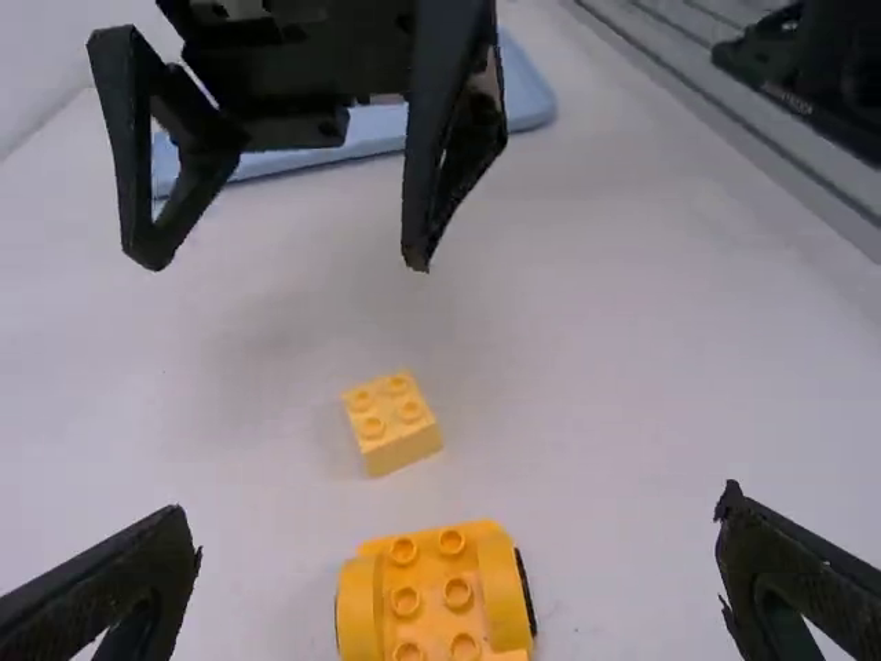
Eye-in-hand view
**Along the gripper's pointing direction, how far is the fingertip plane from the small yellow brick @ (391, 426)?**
109 mm

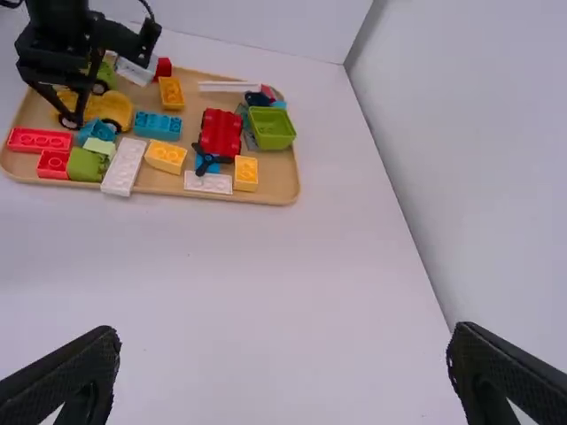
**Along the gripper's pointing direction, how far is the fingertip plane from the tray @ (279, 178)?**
432 mm

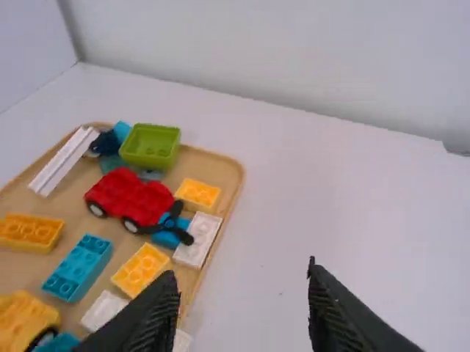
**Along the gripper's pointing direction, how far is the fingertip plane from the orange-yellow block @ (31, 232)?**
170 mm

